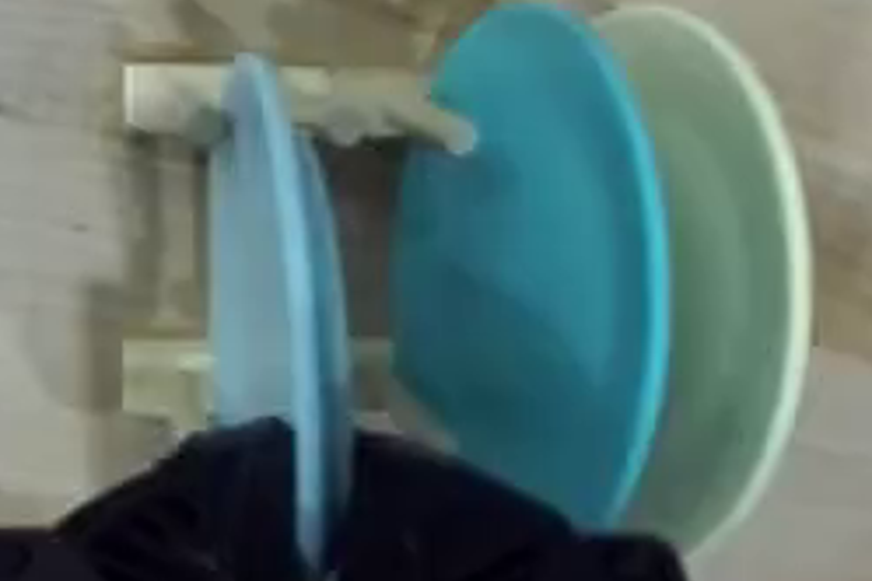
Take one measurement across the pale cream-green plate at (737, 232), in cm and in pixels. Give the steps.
Actual span ≈ 9.4 cm
Edge pixels: (699, 18), (728, 532)
Span in the image = √((728 - 699)² + (532 - 18)²) = 515 px
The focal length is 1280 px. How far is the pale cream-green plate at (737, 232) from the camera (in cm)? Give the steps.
Distance = focal length · actual span / span in the image = 1280 · 9.4 / 515 = 23.4 cm
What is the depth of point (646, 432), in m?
0.22
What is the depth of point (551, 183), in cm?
24.0
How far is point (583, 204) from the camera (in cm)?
23.0
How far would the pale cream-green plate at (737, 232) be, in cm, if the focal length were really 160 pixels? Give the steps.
Distance = focal length · actual span / span in the image = 160 · 9.4 / 515 = 2.9 cm
